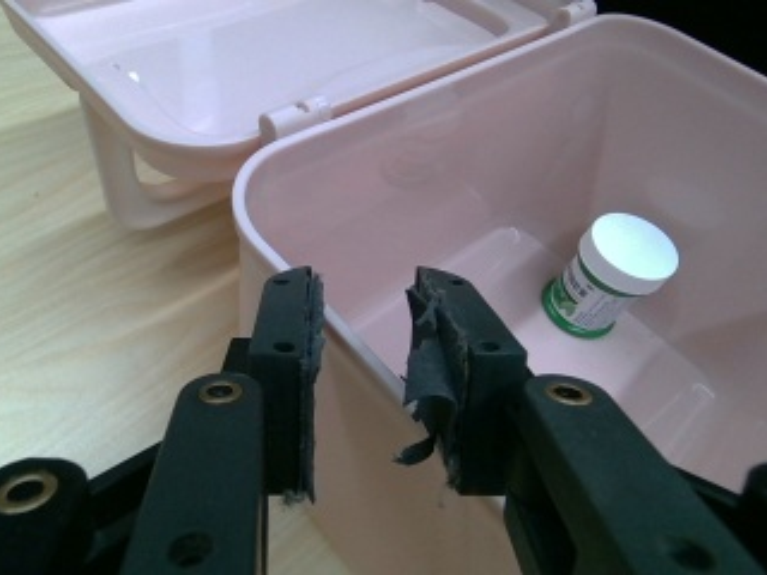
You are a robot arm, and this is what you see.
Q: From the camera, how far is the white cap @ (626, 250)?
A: The depth is 24 cm.
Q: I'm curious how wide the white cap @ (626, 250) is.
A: I'd estimate 4 cm.
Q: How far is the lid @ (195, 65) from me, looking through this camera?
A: Roughly 23 cm from the viewpoint.
